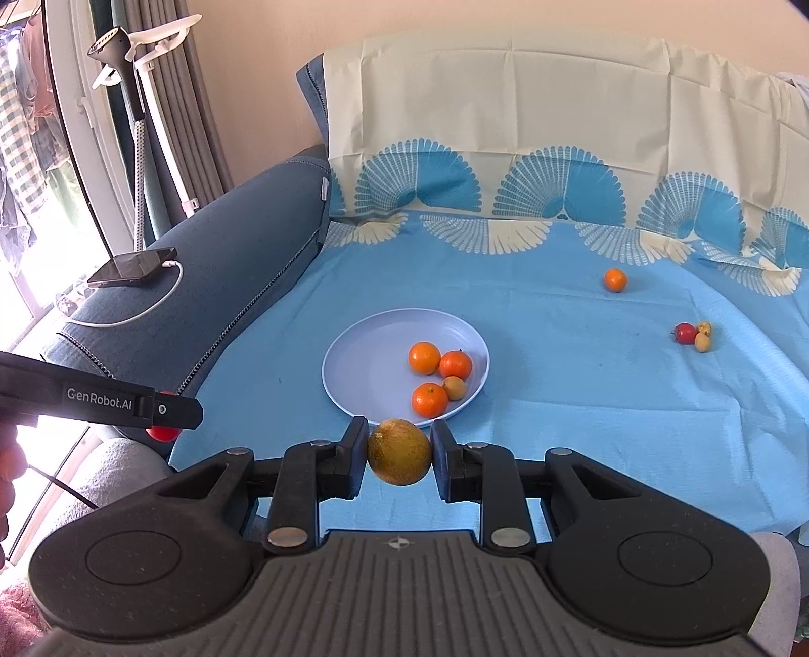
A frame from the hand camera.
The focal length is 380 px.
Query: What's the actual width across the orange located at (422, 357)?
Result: 36 mm
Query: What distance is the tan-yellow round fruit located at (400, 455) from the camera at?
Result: 120 mm
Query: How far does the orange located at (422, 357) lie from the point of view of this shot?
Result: 431 mm
